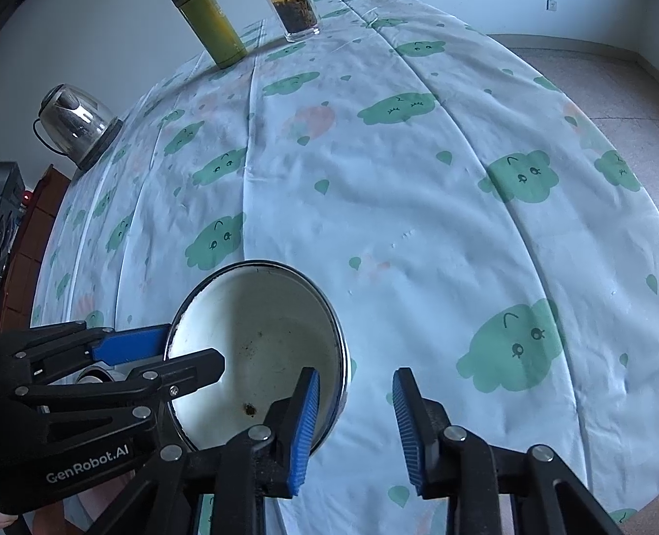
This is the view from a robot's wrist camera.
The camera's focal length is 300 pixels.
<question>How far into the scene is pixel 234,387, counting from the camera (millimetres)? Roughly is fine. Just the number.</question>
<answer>171</answer>
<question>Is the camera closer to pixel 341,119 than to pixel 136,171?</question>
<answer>Yes</answer>
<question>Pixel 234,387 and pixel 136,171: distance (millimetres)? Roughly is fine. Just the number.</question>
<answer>372</answer>
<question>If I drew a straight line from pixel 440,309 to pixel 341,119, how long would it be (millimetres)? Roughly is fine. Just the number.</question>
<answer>185</answer>
